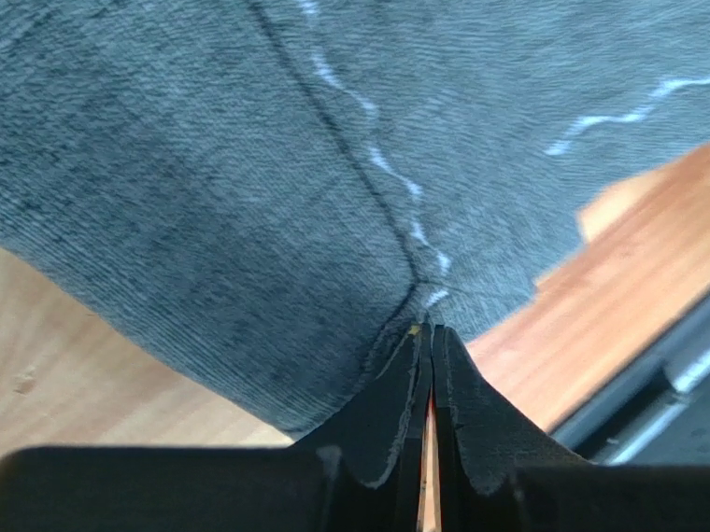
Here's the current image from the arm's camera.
The depth of the spot at pixel (94, 153) is 12 cm.
From where the picture was taken, the spot at pixel (664, 6) is about 15 cm away.
The spot at pixel (338, 60) has a depth from the camera of 13 cm.
The spot at pixel (189, 383) lies at roughly 15 cm from the camera.
From where the picture was taken, the spot at pixel (571, 157) is about 17 cm away.
The spot at pixel (484, 232) has a depth from the camera of 16 cm.
